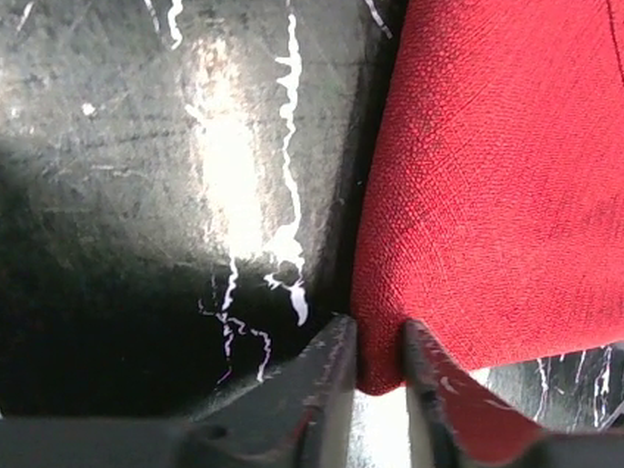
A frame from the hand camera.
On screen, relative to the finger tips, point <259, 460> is lower.
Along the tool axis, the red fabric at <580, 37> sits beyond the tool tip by 4.4 in.
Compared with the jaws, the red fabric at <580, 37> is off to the right.
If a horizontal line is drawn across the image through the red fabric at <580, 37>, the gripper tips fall below it.
